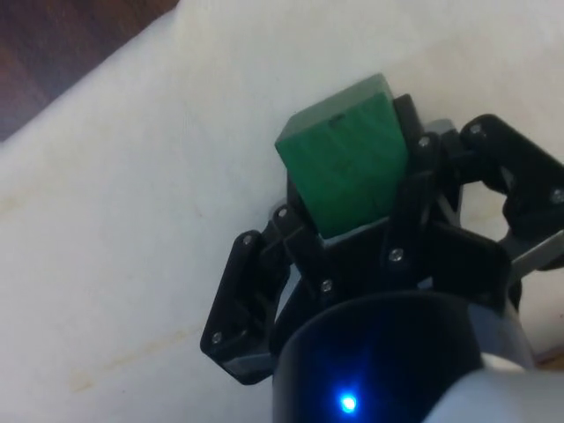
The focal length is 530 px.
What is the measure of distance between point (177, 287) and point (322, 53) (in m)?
0.158

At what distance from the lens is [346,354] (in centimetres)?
11.6

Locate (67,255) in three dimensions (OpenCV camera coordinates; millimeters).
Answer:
(-128, 20, 320)

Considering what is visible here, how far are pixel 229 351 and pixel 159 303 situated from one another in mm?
165

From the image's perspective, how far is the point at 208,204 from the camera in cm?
29.3

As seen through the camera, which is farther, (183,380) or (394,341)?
(183,380)

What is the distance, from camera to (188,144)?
0.280 meters

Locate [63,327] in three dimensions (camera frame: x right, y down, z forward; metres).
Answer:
(-0.140, 0.068, 0.343)

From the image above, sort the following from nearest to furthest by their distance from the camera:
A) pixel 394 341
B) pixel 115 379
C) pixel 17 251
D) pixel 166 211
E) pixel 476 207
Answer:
1. pixel 394 341
2. pixel 476 207
3. pixel 166 211
4. pixel 17 251
5. pixel 115 379

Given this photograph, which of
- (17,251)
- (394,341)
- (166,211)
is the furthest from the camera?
(17,251)

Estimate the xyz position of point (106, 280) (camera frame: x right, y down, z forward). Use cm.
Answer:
(-10.7, 3.6, 32.4)

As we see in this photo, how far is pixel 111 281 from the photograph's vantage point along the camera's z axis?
32.4 cm

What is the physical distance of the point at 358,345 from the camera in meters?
0.116

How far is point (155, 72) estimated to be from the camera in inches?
10.49

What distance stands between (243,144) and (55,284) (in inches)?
6.00

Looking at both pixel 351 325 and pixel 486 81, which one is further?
pixel 486 81

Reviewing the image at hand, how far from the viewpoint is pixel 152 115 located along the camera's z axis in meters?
0.276

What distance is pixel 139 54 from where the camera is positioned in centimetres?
26.4

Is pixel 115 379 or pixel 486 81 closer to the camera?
pixel 486 81

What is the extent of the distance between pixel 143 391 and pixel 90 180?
0.489ft

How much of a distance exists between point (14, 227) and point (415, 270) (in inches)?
10.29

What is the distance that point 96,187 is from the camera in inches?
11.73

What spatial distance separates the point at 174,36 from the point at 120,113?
5.0 cm
